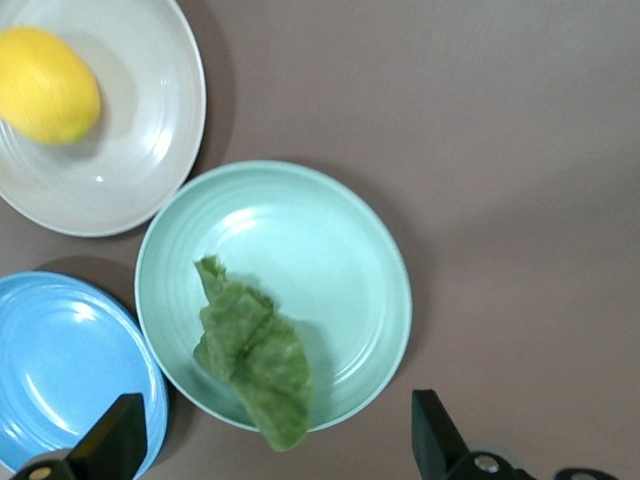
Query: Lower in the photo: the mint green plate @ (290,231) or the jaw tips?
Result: the jaw tips
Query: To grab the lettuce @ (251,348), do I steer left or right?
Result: left
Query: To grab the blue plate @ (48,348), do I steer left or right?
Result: left
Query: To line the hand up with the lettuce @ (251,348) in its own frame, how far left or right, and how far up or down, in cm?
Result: left 2.9, down 4.0
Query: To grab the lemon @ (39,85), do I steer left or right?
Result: left
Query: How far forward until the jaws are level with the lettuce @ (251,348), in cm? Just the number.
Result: 15.4
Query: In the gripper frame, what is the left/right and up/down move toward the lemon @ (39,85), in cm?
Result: left 15.6, up 13.7
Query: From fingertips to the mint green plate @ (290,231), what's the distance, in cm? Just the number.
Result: 16.6
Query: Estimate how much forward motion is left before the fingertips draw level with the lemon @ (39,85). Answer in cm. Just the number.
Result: 13.2
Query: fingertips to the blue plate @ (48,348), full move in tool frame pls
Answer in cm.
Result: left 21.1, down 6.4, forward 21.5
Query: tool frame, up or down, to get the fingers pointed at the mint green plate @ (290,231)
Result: up
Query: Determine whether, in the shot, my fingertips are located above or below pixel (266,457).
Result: above
